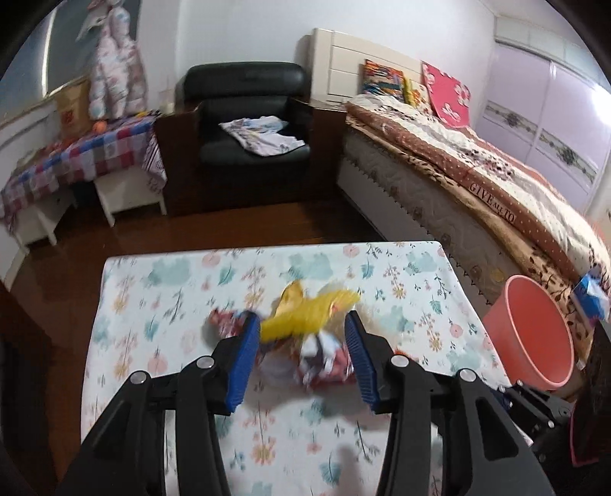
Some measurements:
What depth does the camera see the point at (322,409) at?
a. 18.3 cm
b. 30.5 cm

a.

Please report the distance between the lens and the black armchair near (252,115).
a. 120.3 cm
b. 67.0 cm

a.

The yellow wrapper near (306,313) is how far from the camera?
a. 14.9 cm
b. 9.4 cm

a.

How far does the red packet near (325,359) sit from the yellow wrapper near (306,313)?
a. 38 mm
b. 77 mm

a.

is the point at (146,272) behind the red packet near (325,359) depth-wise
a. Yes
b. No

a.

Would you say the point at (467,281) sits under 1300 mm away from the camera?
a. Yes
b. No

a.

